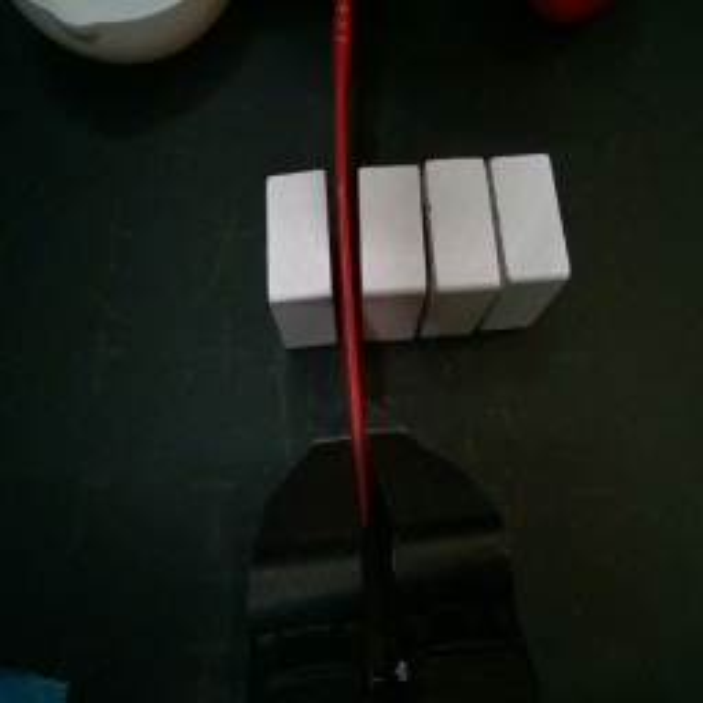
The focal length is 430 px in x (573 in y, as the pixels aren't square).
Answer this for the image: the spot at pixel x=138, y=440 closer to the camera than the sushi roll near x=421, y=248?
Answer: No
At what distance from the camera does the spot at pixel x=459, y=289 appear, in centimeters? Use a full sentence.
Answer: The spot at pixel x=459, y=289 sits 13.7 centimeters from the camera.
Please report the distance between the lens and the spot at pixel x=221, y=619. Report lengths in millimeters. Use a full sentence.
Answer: Seen from the camera, the spot at pixel x=221, y=619 lies at a depth of 149 millimeters.
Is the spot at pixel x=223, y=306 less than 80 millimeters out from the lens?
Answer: No
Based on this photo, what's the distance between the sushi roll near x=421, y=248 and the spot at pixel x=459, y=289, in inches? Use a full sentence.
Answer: Taking depth into account, the sushi roll near x=421, y=248 and the spot at pixel x=459, y=289 are 0.6 inches apart.
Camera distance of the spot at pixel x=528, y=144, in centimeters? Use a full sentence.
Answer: Measured from the camera, the spot at pixel x=528, y=144 is 19.2 centimeters away.
